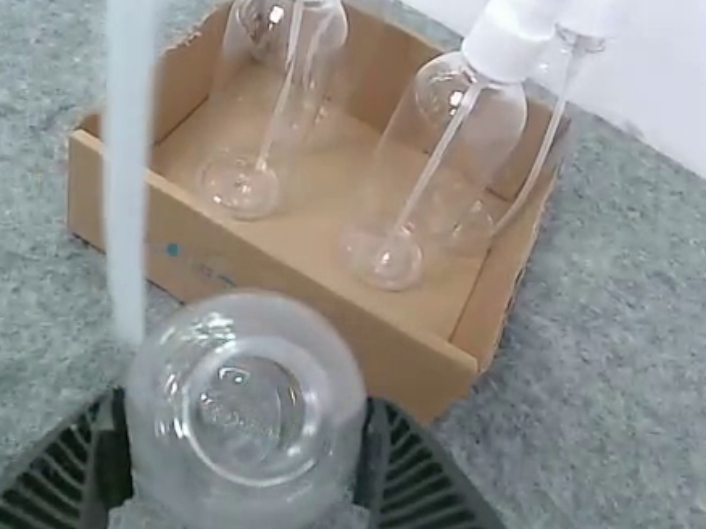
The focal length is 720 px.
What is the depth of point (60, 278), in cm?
27.0
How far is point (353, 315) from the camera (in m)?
0.23
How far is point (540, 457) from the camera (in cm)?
27.2
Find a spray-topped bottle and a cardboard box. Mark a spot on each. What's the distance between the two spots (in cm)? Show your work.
Spray-topped bottle: at (463, 107), depth ≈ 24.5 cm
Cardboard box: at (423, 342), depth ≈ 22.6 cm
Gap in the image plane ≈ 7.9 cm
Depth gap = 24.5 - 22.6 = 1.9 cm
Total distance = √(gap in the image plane² + depth gap²) = √(7.9² + 1.9²) = 8.1 cm
